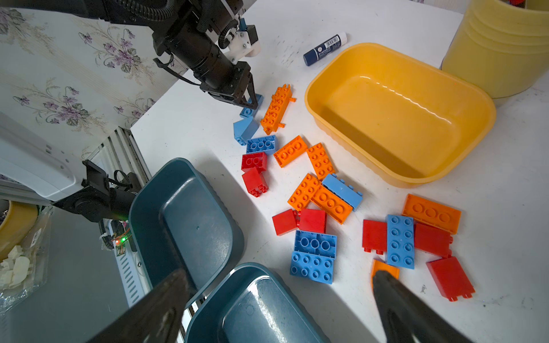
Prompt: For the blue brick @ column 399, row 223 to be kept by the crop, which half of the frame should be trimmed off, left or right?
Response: Left

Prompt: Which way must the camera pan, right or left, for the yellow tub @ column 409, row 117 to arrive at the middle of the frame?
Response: Right

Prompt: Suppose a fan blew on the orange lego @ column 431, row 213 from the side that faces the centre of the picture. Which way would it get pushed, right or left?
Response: Right

